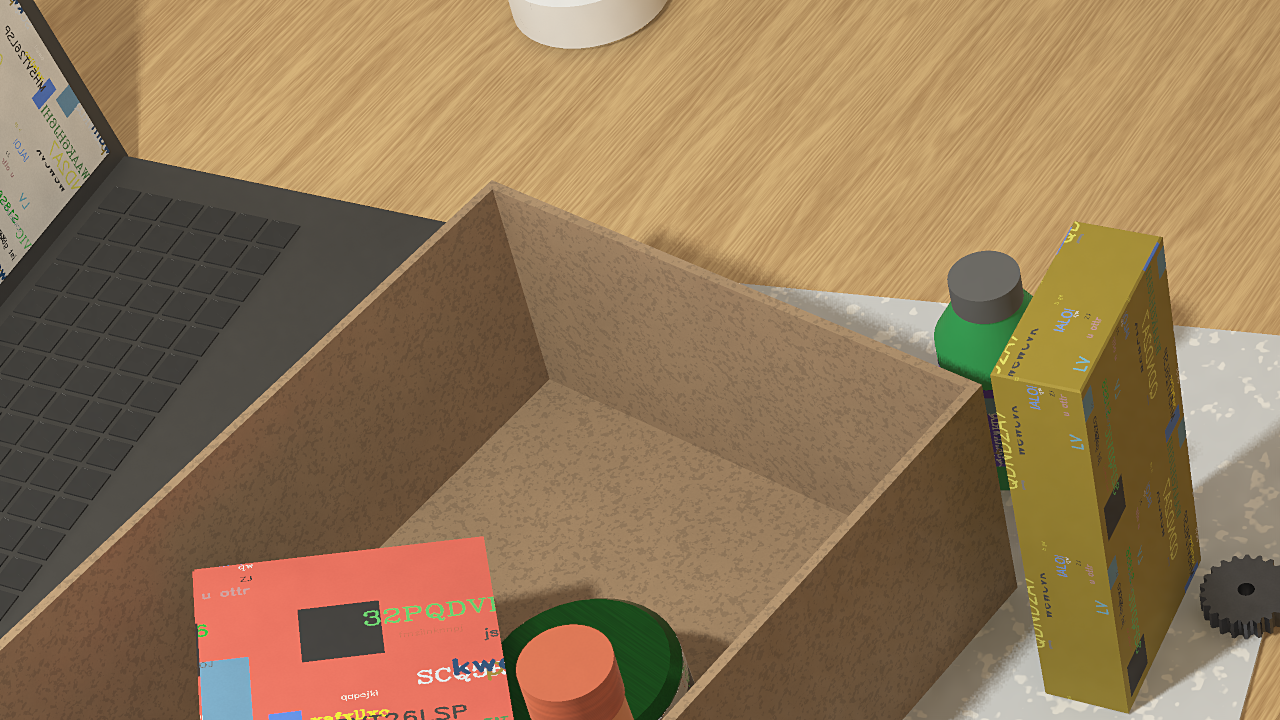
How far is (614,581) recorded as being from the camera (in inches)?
57.04

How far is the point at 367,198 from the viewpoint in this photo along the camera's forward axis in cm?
167.0

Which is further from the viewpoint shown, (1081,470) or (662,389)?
(662,389)

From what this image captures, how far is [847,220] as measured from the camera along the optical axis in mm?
1591

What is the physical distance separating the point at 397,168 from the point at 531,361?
7.59 inches

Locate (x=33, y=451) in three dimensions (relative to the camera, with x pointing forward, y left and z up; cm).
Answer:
(156.8, 28.0, -4.2)

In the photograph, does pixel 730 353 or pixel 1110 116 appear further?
pixel 1110 116

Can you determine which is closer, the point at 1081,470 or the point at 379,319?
the point at 1081,470

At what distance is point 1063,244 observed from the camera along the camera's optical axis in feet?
4.20

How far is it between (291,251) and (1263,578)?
513mm

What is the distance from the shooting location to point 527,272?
1.49 metres

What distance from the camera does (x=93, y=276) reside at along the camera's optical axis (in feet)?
5.41

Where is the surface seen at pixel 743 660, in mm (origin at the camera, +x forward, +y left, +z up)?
(1257, -38, -111)

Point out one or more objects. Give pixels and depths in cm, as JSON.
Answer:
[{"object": "box", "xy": [1099, 463], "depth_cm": 125.6}]

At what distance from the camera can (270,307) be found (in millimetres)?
1608

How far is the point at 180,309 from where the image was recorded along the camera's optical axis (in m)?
1.62

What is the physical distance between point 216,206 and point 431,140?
112 millimetres

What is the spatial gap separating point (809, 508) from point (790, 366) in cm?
8.4
